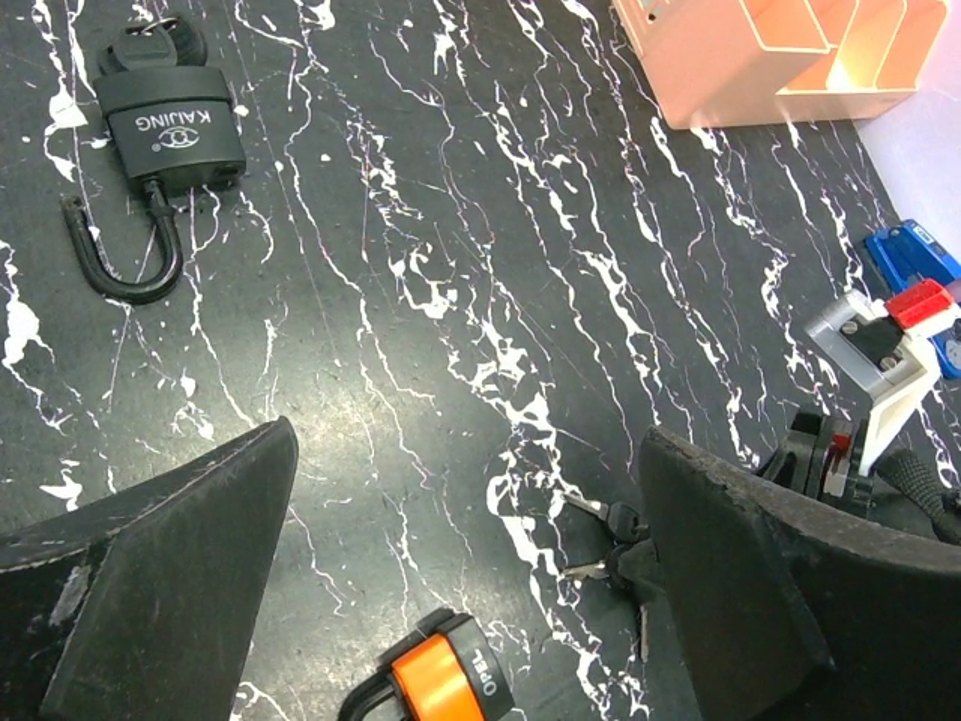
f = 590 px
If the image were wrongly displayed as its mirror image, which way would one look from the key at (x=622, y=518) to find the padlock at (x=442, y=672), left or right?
right

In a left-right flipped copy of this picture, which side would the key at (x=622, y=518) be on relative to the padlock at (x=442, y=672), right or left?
left

